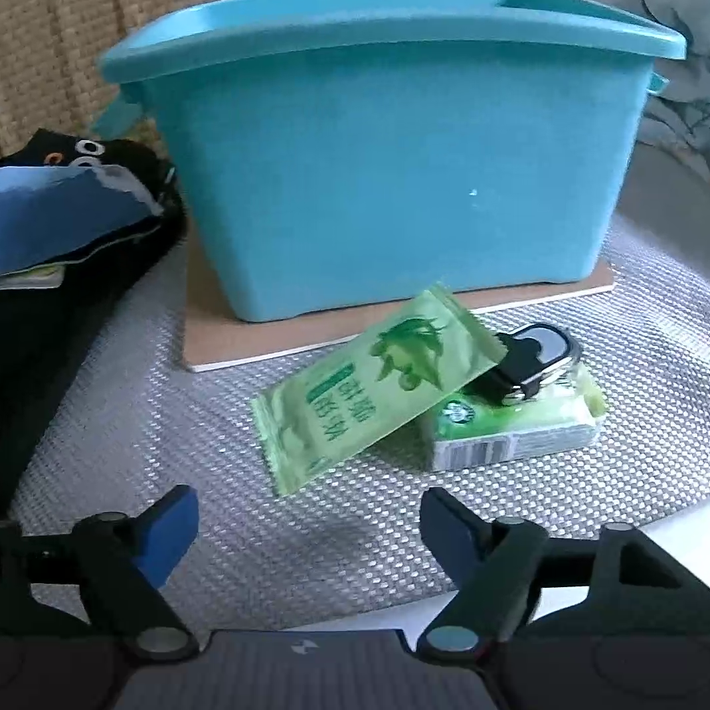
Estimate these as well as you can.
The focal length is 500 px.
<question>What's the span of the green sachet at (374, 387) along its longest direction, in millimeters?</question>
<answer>Around 103 millimeters.</answer>
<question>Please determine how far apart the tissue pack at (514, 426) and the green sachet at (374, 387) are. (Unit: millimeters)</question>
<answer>Around 57 millimeters.</answer>
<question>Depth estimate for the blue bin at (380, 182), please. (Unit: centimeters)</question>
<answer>Around 19.8 centimeters.</answer>
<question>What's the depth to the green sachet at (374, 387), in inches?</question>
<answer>Around 7.8 inches.</answer>
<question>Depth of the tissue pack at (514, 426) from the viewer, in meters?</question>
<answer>Around 0.173 meters.</answer>
